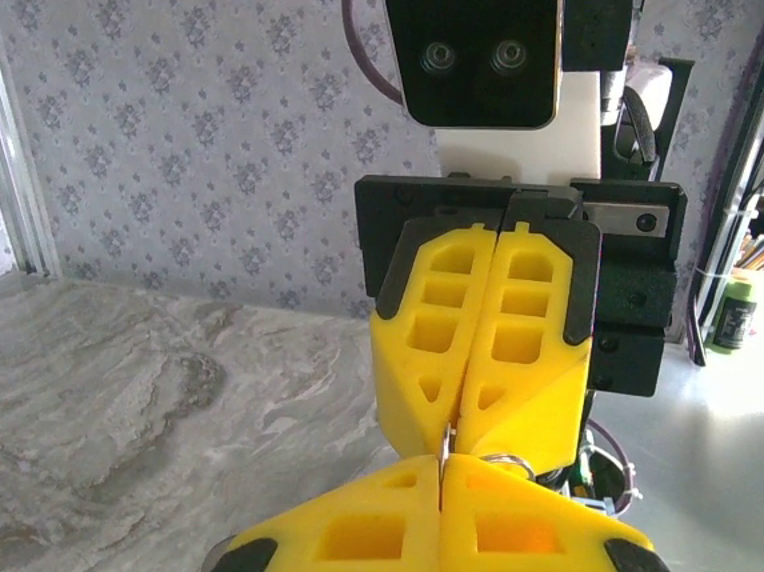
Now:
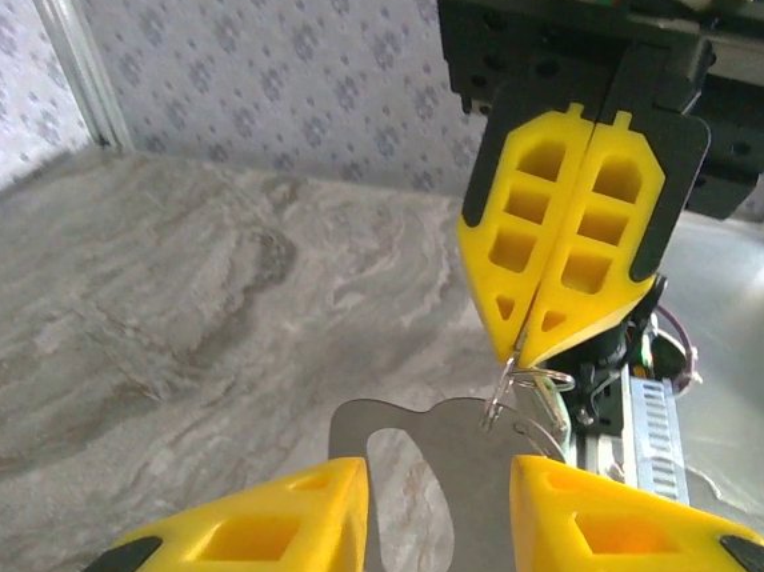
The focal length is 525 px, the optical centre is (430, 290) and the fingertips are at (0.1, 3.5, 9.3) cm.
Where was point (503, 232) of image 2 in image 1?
[421, 319]
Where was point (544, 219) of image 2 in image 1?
[464, 303]
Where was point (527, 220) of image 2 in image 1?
[446, 306]
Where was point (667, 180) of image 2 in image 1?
[575, 261]
